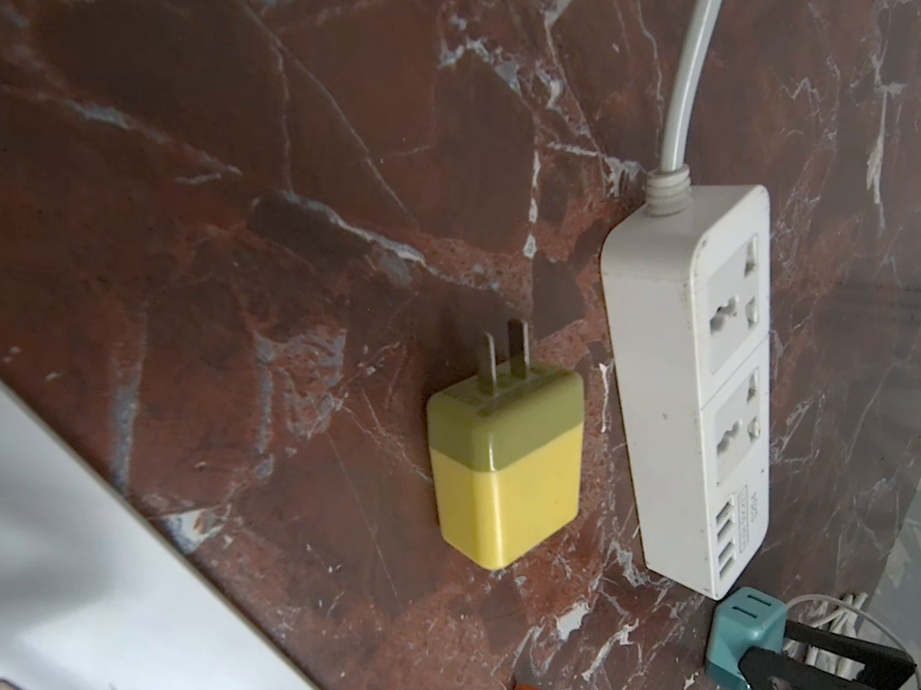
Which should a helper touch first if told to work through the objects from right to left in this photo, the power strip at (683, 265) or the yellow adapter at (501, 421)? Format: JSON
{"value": "the power strip"}
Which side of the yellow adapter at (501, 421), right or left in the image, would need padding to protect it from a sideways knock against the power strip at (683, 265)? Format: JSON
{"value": "right"}
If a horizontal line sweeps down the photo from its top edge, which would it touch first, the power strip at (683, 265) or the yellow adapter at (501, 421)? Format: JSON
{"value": "the power strip"}
